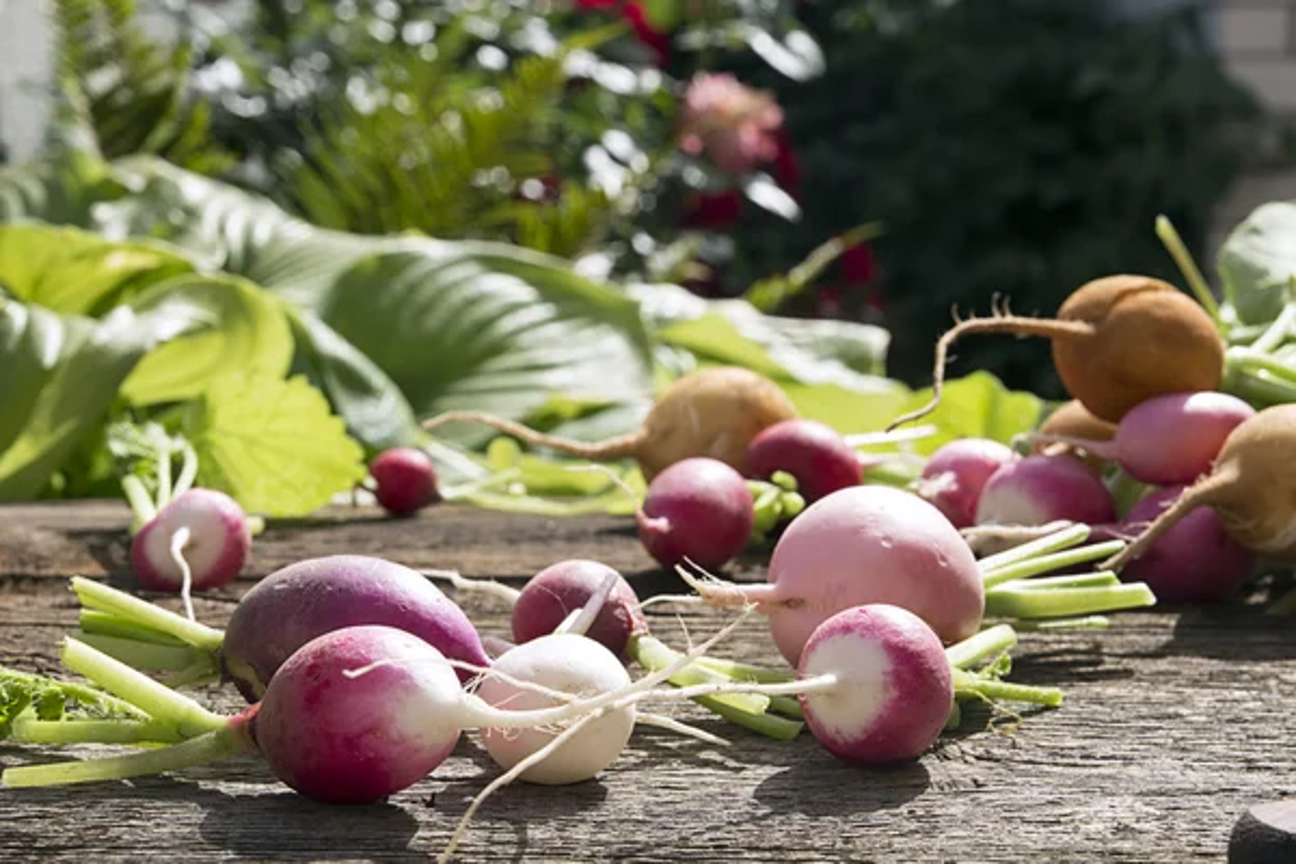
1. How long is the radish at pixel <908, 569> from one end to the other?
about 4.0 in
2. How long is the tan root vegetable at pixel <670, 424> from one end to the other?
about 4.3 in
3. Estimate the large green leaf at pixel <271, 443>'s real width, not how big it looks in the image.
about 2.2 in
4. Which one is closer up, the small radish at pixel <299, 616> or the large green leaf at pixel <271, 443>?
the small radish
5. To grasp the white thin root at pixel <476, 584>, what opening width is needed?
about 0.1 in
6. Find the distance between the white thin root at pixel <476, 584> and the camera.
about 22.8 in
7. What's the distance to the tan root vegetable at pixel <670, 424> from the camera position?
about 31.0 in
